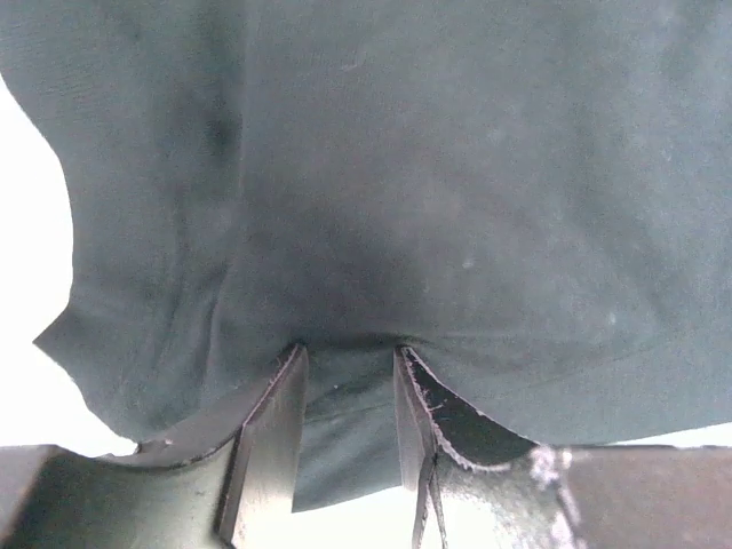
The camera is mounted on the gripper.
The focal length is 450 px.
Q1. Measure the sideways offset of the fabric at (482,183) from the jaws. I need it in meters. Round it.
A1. Something like 0.04 m right.

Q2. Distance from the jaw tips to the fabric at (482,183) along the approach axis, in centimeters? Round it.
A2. 2 cm or so.

